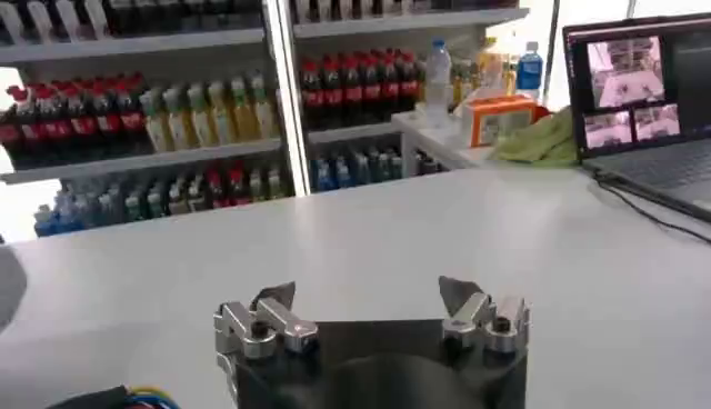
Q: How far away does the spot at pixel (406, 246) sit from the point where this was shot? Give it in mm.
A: 465 mm
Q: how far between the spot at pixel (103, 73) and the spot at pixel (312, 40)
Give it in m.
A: 0.819 m
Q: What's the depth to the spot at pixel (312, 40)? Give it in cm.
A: 149.9 cm
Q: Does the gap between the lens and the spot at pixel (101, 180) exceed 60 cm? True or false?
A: True
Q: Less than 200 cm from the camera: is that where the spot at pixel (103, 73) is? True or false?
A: True
